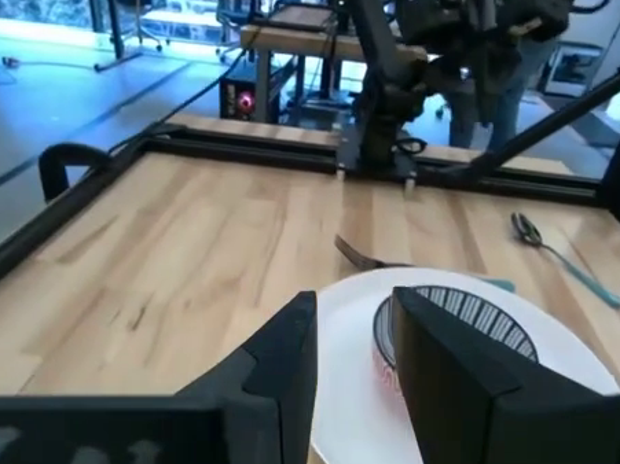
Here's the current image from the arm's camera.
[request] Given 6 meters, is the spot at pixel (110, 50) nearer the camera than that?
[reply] yes
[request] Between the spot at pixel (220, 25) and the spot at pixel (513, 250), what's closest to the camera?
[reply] spot at pixel (513, 250)
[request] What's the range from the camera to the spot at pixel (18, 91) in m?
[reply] 3.33
